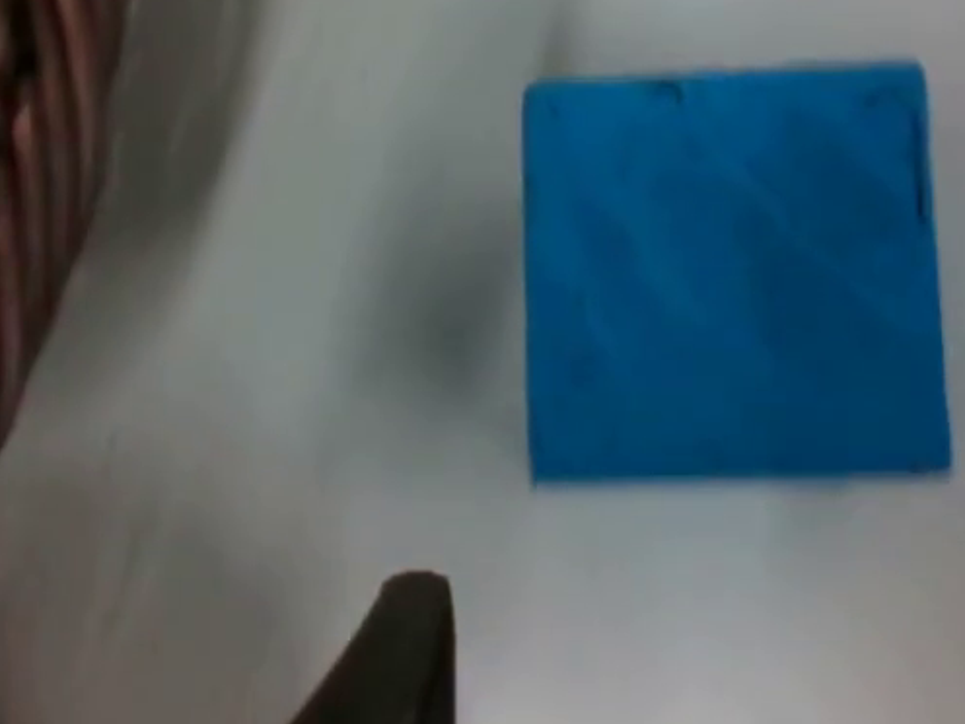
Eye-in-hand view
The width of the blue cube is 0.047 m.
